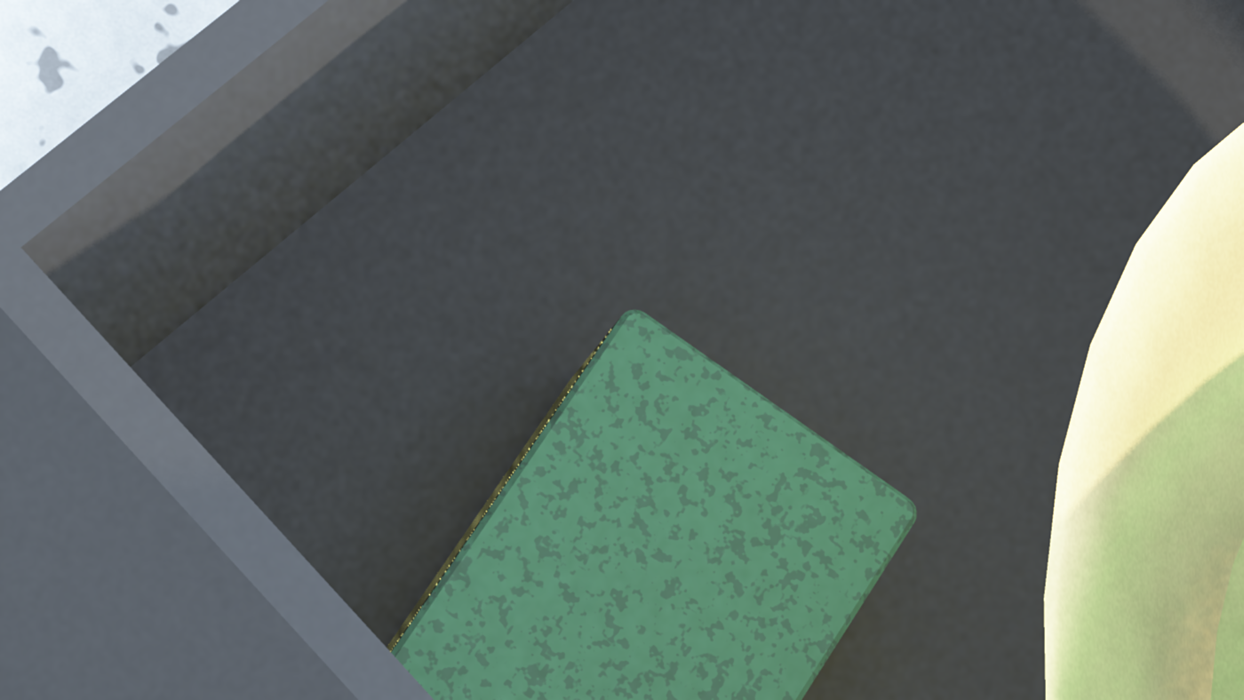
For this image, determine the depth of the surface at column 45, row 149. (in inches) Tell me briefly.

Roughly 32.6 inches from the viewpoint.

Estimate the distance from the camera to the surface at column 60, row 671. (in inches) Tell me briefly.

Maybe 28.7 inches.

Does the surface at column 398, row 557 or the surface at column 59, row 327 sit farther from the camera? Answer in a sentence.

The more distant is the surface at column 398, row 557.

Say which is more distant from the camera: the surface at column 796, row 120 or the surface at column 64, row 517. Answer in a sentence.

That's the surface at column 796, row 120.

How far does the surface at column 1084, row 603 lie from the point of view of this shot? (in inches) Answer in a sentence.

I'd say 26.3 inches.

